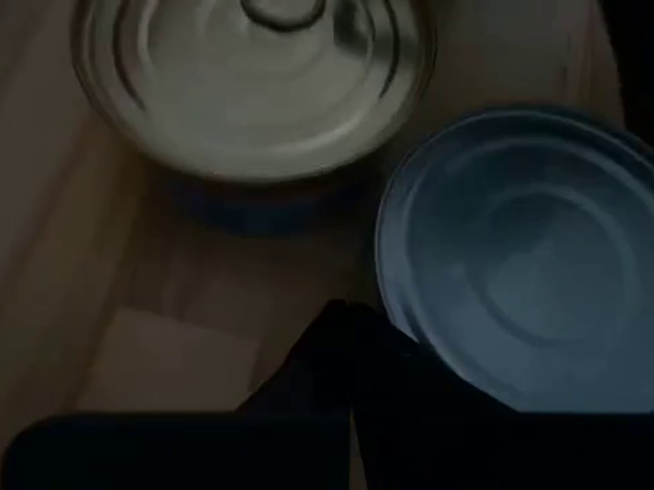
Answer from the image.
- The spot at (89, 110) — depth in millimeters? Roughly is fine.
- Around 143 millimeters
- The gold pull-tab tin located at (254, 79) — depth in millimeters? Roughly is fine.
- Around 104 millimeters
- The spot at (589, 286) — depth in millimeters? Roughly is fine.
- Around 107 millimeters
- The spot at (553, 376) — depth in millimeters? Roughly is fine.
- Around 98 millimeters
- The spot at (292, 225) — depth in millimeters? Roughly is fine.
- Around 129 millimeters
